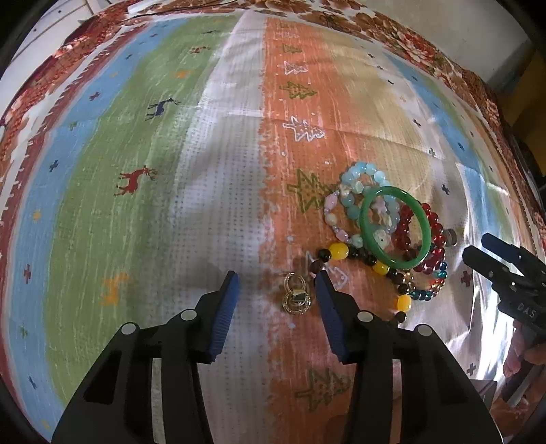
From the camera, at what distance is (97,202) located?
0.119 metres

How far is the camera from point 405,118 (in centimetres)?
23.3

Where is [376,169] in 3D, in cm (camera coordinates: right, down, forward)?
(9.8, -5.5, 18.4)

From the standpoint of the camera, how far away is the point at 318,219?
0.153 meters

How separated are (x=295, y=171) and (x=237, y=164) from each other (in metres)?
0.046

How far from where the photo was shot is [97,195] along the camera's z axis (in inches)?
4.76

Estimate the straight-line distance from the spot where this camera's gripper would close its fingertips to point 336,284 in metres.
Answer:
0.043

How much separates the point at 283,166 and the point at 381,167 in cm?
10.3

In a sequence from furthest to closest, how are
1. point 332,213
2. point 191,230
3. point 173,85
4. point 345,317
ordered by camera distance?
point 173,85 > point 332,213 > point 191,230 > point 345,317

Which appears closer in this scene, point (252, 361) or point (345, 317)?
point (345, 317)

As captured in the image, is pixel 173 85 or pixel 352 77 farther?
pixel 352 77

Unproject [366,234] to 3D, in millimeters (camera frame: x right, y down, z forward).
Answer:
(66, 7, 145)

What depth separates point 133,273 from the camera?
0.110 metres

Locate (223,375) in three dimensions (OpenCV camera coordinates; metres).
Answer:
(-0.032, 0.091, 0.101)

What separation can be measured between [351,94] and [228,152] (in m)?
0.192

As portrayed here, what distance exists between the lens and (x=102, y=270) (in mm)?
105

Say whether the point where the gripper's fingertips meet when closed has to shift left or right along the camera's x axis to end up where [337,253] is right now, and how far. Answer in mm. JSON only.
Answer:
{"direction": "right", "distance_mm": 43}

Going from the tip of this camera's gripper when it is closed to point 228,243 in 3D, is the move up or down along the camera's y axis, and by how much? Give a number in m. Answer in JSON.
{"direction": "up", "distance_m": 0.024}

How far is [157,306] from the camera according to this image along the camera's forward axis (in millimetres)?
107

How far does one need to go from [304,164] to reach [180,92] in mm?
153

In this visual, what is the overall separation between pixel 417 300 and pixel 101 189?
28.2 cm

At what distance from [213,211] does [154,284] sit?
0.062 m

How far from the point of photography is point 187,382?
0.045m

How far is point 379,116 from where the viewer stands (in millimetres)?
218

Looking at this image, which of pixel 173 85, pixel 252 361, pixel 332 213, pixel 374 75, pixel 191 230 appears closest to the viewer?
pixel 252 361

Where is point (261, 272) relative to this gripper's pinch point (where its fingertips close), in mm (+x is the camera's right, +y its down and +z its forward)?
(-9, -5, -1)

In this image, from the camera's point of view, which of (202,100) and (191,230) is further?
(202,100)
